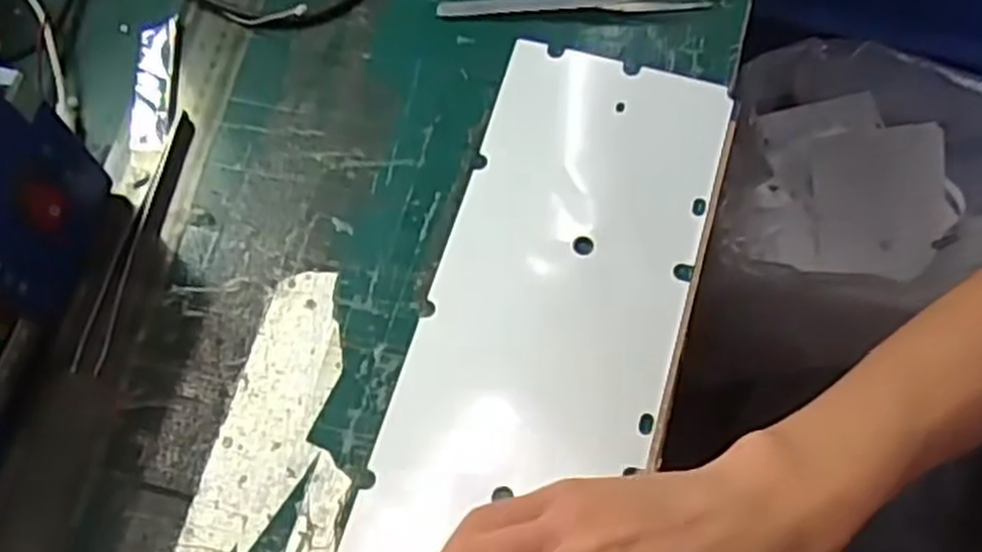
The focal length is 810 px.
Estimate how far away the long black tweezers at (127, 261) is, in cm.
40.0
